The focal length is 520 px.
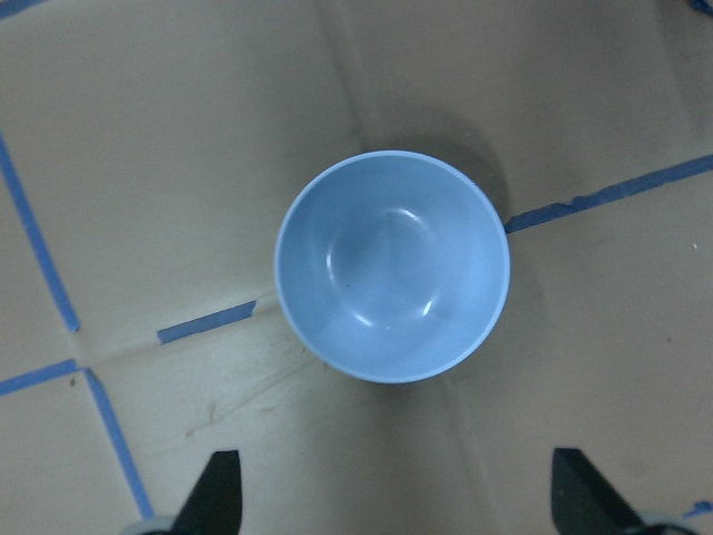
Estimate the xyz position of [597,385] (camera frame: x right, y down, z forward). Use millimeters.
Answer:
(176, 88, 383)

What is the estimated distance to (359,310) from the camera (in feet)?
1.179

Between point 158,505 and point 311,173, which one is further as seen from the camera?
point 158,505

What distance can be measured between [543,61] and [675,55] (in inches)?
3.54

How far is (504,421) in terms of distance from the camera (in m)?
0.388

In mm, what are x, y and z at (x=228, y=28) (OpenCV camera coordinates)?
(-90, -162, 349)

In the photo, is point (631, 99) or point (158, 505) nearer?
point (631, 99)

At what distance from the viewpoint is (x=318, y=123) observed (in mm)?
358

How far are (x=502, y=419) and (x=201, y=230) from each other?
26.4cm

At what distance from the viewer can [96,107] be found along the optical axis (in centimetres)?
35.8

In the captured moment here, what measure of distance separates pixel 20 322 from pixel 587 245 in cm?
41.9

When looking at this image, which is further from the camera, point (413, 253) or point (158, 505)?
point (158, 505)

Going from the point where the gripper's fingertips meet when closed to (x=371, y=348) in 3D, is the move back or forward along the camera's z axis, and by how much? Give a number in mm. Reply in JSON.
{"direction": "forward", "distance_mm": 180}

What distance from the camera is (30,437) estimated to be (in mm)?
396

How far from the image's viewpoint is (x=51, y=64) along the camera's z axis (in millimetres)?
354

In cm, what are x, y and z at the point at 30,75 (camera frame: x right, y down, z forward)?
(-22.9, -13.3, 35.5)

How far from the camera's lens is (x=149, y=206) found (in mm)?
368

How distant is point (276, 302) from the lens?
1.236 ft

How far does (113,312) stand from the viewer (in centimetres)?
38.0

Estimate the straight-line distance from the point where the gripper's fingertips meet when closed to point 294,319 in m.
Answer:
0.163

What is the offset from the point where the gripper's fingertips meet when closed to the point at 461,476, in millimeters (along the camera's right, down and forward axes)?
(65, 103, 235)

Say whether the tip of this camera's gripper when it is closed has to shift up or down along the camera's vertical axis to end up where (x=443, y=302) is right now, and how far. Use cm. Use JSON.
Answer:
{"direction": "up", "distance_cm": 3.4}

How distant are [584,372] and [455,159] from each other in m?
0.184

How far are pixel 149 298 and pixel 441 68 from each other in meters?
0.264

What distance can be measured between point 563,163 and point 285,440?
0.942ft

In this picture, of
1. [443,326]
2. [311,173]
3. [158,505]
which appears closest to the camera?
[443,326]

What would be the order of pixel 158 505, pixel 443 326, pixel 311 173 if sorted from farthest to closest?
pixel 158 505
pixel 311 173
pixel 443 326
